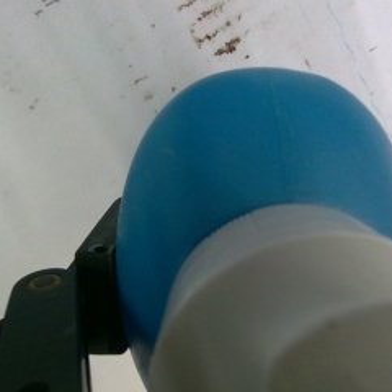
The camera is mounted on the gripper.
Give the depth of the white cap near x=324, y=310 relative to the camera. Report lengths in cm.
It's about 5.3 cm away.
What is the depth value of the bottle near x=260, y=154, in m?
The depth is 0.086 m.
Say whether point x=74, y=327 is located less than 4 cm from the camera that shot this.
No.
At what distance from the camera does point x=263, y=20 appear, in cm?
19.9 cm from the camera.
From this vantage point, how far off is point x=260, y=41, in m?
Roughly 0.201 m from the viewpoint.
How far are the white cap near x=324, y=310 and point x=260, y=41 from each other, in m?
Best guess: 0.183 m.
